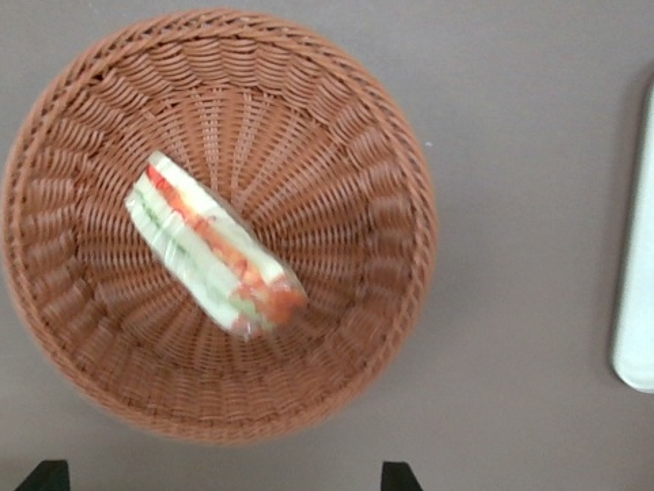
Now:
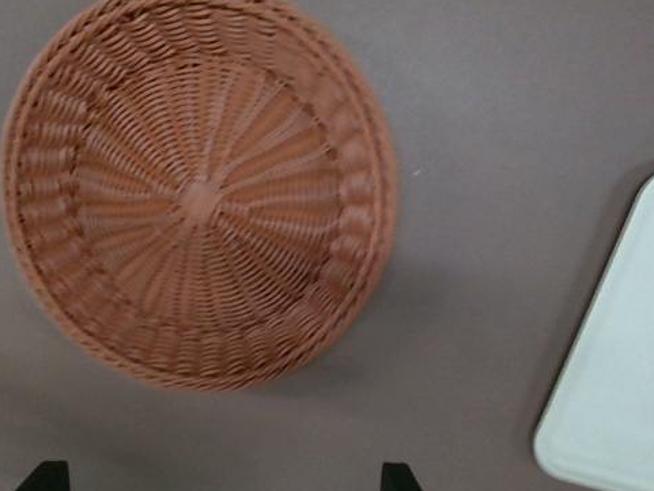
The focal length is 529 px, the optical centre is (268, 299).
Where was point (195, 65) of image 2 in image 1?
[173, 106]
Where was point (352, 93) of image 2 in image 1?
[356, 85]
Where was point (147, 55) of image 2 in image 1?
[121, 110]
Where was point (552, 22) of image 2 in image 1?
out of view
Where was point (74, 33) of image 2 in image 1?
[44, 112]
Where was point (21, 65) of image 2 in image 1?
out of view
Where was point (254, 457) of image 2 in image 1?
[348, 472]
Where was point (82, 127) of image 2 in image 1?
[74, 205]
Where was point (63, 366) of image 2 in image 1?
[126, 450]
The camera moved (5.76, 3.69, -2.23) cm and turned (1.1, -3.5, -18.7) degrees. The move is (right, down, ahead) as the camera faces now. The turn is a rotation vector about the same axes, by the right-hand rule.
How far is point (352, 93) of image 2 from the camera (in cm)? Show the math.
In image 1: (356, 85)
Lens distortion: small
Without the rotation = (356, 85) rotated by (-1.1, 3.5, 18.7) degrees = (452, 138)
Shift in x = 452 - 352 = 100 px
Pixels from centre = 452 - 268 = 184 px
Depth = (focal length · move right - pixels from centre · move ahead) / shift = (529 · 5.76 - 184 · (-2.23)) / 100 = (3047.04 - (-410.32)) / 100 = 3457.36 / 100 = 34.6 cm
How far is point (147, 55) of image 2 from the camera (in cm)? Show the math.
In image 1: (121, 110)
Lens distortion: small
Without the rotation = (121, 110) rotated by (-1.1, 3.5, 18.7) degrees = (221, 92)
Shift in x = 221 - 147 = 74 px
Pixels from centre = 221 - 268 = -47 px
Depth = (focal length · move right - pixels from centre · move ahead) / shift = (529 · 5.76 - (-47) · (-2.23)) / 74 = (3047.04 - 104.81) / 74 = 2942.23 / 74 = 39.8 cm
